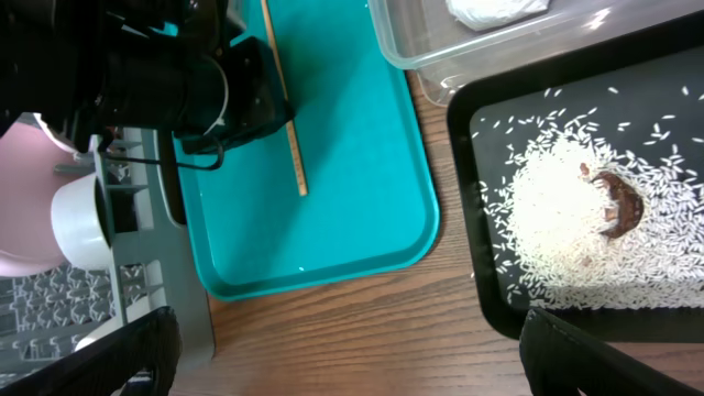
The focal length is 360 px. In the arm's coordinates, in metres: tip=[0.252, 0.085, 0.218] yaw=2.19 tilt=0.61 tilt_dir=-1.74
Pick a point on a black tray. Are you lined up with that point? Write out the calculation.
Black tray: at (617, 325)
Spot straight below the gripper: (468, 239)
Gap right in the picture ≈ 0.099 m
Gap up in the picture ≈ -0.054 m
Picture right, in the arm's axes = (cos(yaw), sin(yaw)) = (cos(2.19), sin(2.19)) = (-0.580, 0.814)
Picture up, in the arm's axes = (-sin(yaw), cos(yaw)) = (-0.814, -0.580)
Move = gap right * picture right + gap up * picture up = 0.099 * (-0.580, 0.814) + (-0.054) * (-0.814, -0.580) = (-0.013, 0.112) m
New position = tip + move = (0.252, 0.085) + (-0.013, 0.112) = (0.239, 0.197) m
Distance to move = sqrt((-0.013)^2 + 0.112^2) = 0.113 m
Lined up (within 0.02 m)? 0.113 >= 0.02, so no
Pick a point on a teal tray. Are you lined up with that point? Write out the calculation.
Teal tray: at (279, 242)
Spot straight below the gripper: (468, 239)
Gap right in the picture ≈ -0.200 m
Gap up in the picture ≈ -0.018 m
Picture right, in the arm's axes = (cos(yaw), sin(yaw)) = (cos(2.19), sin(2.19)) = (-0.580, 0.814)
Picture up, in the arm's axes = (-sin(yaw), cos(yaw)) = (-0.814, -0.580)
Move = gap right * picture right + gap up * picture up = -0.200 * (-0.580, 0.814) + (-0.018) * (-0.814, -0.580) = (0.131, -0.152) m
New position = tip + move = (0.252, 0.085) + (0.131, -0.152) = (0.383, -0.067) m
Distance to move = sqrt(0.131^2 + (-0.152)^2) = 0.201 m
Lined up (within 0.02 m)? 0.201 >= 0.02, so no
